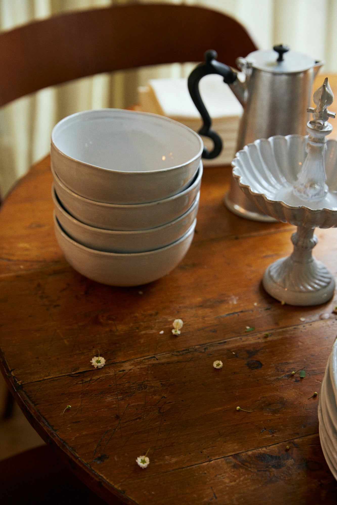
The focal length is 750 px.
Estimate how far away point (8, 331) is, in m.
0.73
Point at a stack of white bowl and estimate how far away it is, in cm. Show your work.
Position in the image: (125, 194)
Edge pixels: (120, 110), (129, 284)
Apparent size = sqrt((129 - 120)^2 + (284 - 110)^2) = 174 px
Physical size ≈ 17.4 cm
Distance from the camera = focal length * physical size / apparent size = 750 * 17.4 / 174 = 75.0 cm
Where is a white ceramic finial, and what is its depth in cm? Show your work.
Position in the image: (315, 148)
Edge pixels: (308, 199), (326, 77)
Apparent size = sqrt((326 - 308)^2 + (199 - 77)^2) = 123 px
Physical size ≈ 12.3 cm
Distance from the camera = focal length * physical size / apparent size = 750 * 12.3 / 123 = 75.0 cm
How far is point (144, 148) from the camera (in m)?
0.83
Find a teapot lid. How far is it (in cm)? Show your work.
Position in the image: (280, 60)
Edge pixels: (245, 58), (317, 62)
Apparent size = sqrt((317 - 245)^2 + (62 - 58)^2) = 72 px
Physical size ≈ 8.1 cm
Distance from the camera = focal length * physical size / apparent size = 750 * 8.1 / 72 = 84.4 cm
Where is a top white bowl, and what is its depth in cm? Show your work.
Position in the image: (123, 155)
Edge pixels: (50, 151), (199, 160)
Apparent size = sqrt((199 - 50)^2 + (160 - 151)^2) = 149 px
Physical size ≈ 16.0 cm
Distance from the camera = focal length * physical size / apparent size = 750 * 16.0 / 149 = 80.5 cm
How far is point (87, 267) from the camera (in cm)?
75.8
